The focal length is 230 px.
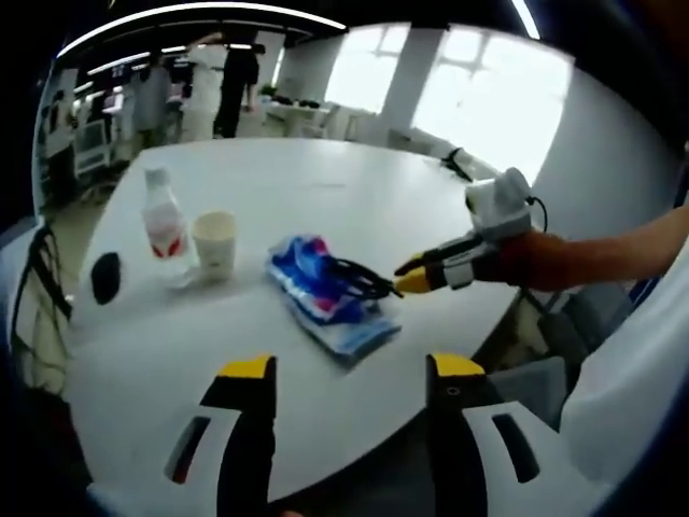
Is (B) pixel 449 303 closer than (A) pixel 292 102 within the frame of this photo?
Yes

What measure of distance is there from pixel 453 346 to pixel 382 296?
150 mm

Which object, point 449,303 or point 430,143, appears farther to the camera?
point 430,143

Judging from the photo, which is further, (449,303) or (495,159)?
(495,159)

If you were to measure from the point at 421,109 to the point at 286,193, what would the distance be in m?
2.90

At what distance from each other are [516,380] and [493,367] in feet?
4.79

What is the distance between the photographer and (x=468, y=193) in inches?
9.03

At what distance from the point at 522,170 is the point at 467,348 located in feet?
8.08

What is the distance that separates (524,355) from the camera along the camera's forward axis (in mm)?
1357

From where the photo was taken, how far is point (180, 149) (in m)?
0.68

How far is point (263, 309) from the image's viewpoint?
29.0 centimetres

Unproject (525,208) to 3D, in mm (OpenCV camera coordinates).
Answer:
(190, -55, 193)

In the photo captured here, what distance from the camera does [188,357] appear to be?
0.20 meters

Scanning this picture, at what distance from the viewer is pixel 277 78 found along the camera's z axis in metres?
4.46

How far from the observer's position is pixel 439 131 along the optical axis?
2.43m

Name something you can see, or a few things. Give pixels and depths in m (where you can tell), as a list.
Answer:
- white round table (322, 204): 0.561 m
- paper cup (216, 243): 0.251 m
- clear water bottle (164, 219)
- coiled black cable (361, 282)
- blue snack packet (320, 299): 0.307 m

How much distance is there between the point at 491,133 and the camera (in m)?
1.94

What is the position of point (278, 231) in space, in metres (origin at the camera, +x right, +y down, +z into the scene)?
(-0.145, -0.054, 0.430)
